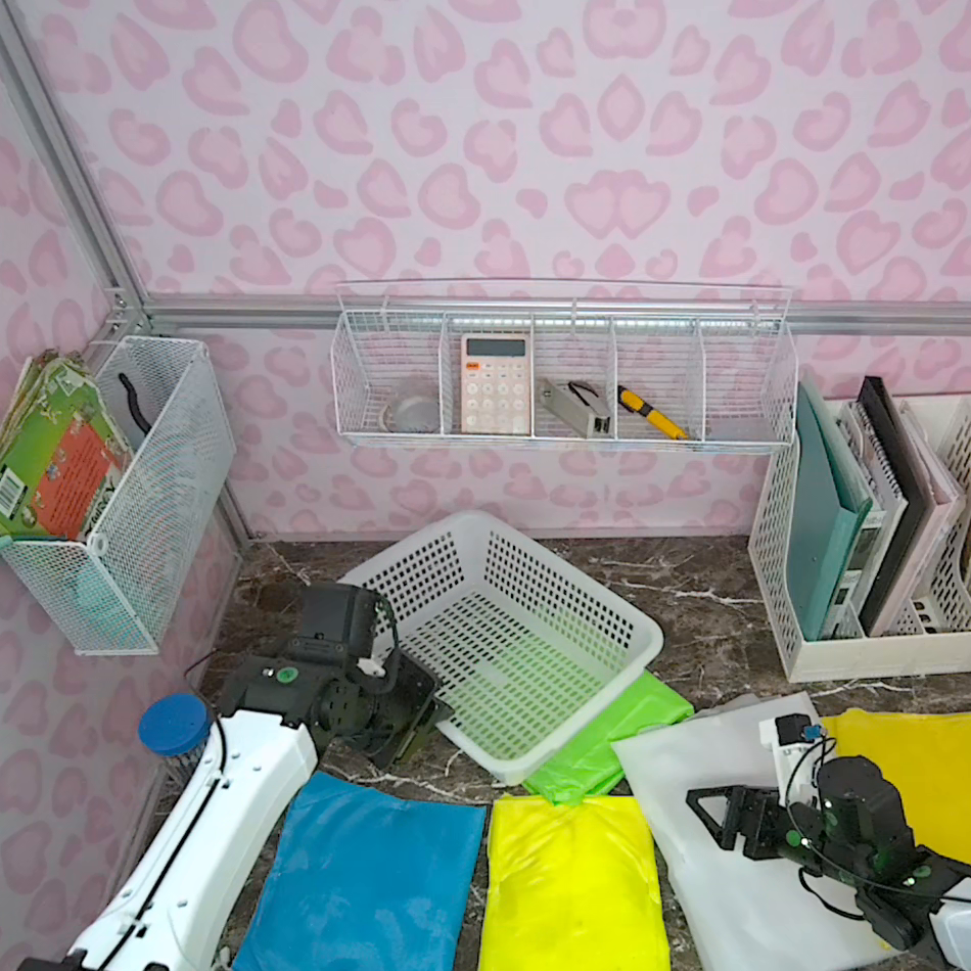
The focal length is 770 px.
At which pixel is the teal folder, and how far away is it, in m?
(829, 511), 0.834 m
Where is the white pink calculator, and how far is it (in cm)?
(496, 376), 96.6 cm
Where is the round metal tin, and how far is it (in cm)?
(404, 412), 95.4 cm
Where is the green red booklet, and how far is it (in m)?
(60, 447), 0.744 m
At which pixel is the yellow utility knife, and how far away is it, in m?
(627, 398), 1.006 m
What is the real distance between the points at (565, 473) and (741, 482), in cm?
27.5
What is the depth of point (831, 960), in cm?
79.9
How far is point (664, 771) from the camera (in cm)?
92.7
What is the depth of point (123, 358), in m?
0.89
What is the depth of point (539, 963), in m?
0.79
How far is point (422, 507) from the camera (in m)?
1.24
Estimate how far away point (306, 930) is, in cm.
82.6
